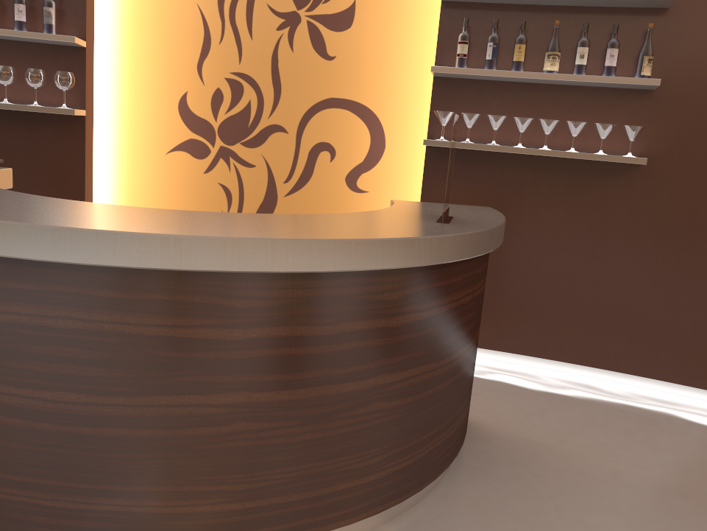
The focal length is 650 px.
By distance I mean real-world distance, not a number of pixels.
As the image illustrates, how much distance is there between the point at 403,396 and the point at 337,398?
30 centimetres

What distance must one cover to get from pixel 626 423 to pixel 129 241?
9.52 ft

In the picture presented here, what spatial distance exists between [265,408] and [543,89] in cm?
282

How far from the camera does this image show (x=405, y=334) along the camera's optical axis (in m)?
2.24

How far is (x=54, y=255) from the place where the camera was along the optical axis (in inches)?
68.8

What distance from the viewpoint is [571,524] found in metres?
2.54

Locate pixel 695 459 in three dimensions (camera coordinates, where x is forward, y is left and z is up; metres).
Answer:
(3.19, -1.66, -0.94)

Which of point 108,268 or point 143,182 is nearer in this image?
point 108,268

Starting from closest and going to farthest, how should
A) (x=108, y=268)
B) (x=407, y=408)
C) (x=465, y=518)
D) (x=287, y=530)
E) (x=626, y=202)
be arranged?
(x=108, y=268)
(x=287, y=530)
(x=407, y=408)
(x=465, y=518)
(x=626, y=202)

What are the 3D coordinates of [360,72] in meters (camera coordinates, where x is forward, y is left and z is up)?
(4.79, -0.05, 1.42)

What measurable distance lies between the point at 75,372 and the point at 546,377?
3.08 metres

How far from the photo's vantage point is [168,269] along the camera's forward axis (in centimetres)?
178

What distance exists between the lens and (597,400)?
3.84 meters

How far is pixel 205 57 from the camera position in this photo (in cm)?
483

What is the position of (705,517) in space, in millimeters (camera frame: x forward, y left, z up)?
(2680, -1436, -1026)

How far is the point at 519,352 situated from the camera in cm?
423

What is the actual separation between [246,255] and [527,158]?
8.73 feet

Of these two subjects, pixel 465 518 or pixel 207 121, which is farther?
pixel 207 121

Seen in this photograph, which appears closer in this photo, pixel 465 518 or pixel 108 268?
pixel 108 268

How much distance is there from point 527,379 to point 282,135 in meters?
2.48

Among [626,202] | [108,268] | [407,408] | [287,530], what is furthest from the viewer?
[626,202]

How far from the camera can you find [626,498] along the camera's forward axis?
2.77 metres

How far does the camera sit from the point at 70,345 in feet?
6.07
